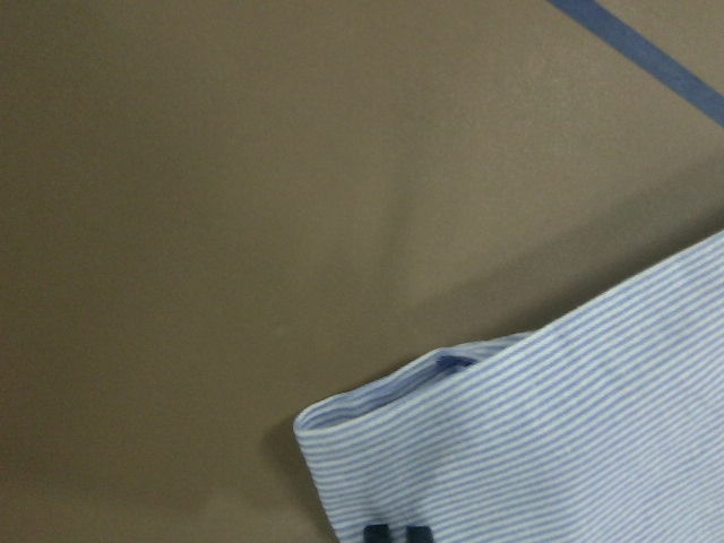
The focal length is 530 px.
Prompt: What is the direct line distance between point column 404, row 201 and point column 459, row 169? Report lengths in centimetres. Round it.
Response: 2 centimetres.

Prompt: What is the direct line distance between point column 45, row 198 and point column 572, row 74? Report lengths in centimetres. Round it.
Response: 16 centimetres.

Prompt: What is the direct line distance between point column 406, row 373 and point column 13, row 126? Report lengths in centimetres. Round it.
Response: 12 centimetres.

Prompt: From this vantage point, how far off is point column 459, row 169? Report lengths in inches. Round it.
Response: 6 inches.

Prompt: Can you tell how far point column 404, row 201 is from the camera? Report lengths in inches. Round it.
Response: 6 inches.

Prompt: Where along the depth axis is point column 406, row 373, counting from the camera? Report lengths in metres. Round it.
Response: 0.15 metres.

